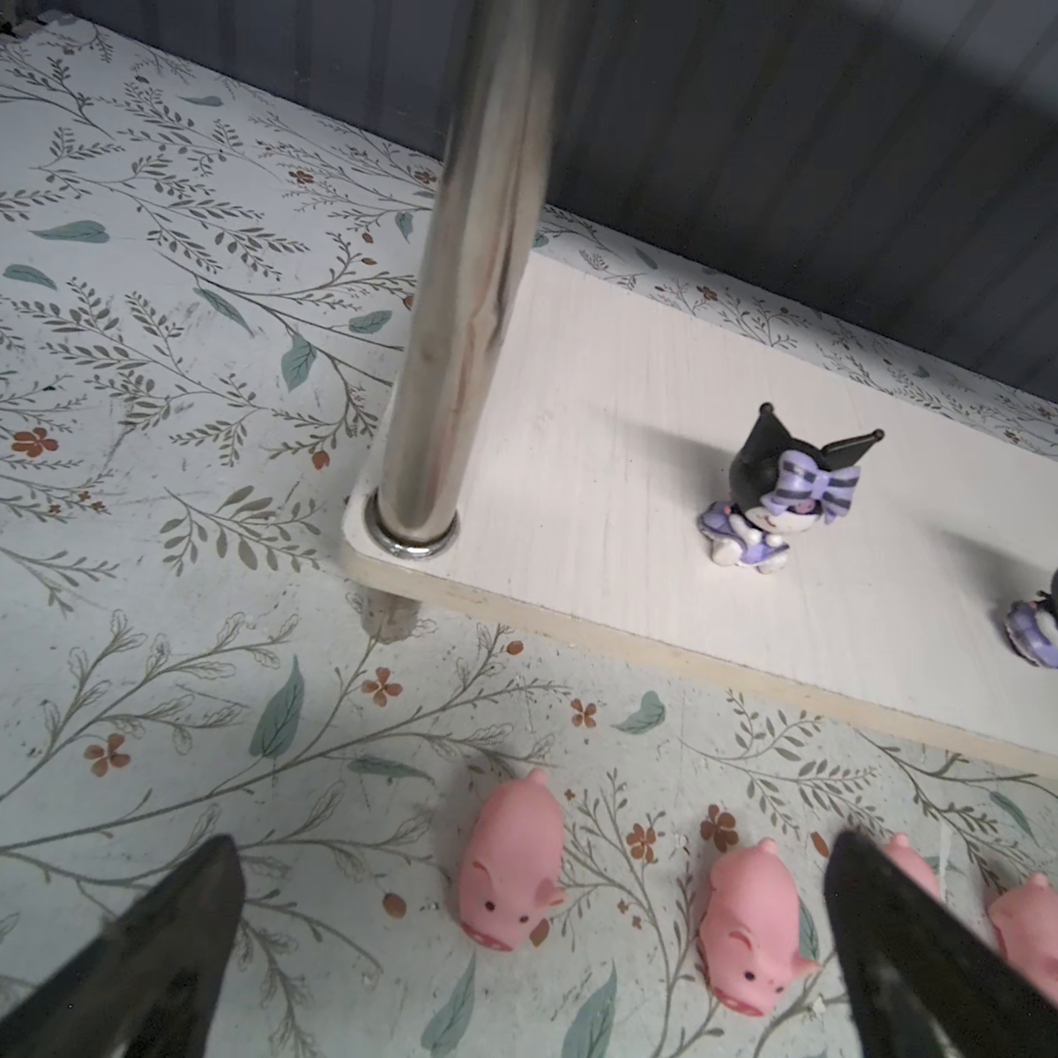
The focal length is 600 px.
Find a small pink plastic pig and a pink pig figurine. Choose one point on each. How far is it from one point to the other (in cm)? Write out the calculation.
Small pink plastic pig: pixel (511, 861), depth ≈ 18.5 cm
Pink pig figurine: pixel (1040, 931), depth ≈ 23.7 cm
Offset across the image ≈ 21.6 cm
Depth offset = 23.7 - 18.5 = 5.2 cm
Distance = √(offset across the image² + depth offset²) = √(21.6² + 5.2²) = 22.2 cm
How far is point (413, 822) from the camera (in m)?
0.21
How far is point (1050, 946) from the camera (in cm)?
23.4
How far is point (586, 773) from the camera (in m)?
0.23
